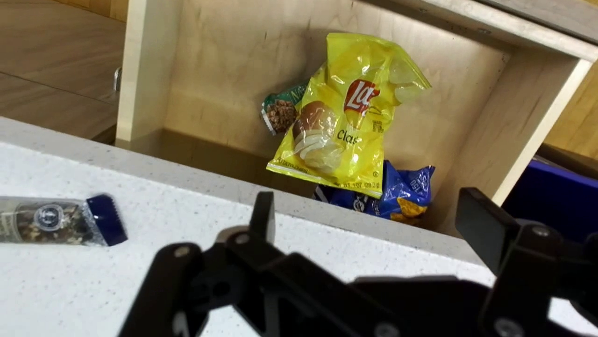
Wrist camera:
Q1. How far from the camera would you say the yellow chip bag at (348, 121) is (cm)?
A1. about 34.1 cm

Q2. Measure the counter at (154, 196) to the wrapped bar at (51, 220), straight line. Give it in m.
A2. about 0.075 m

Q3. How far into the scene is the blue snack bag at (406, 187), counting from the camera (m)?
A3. about 0.385 m

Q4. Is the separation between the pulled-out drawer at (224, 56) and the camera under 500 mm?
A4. yes

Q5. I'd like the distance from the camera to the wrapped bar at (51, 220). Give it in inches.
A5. about 10.0 in

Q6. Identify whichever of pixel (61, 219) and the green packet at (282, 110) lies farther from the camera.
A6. the green packet at (282, 110)

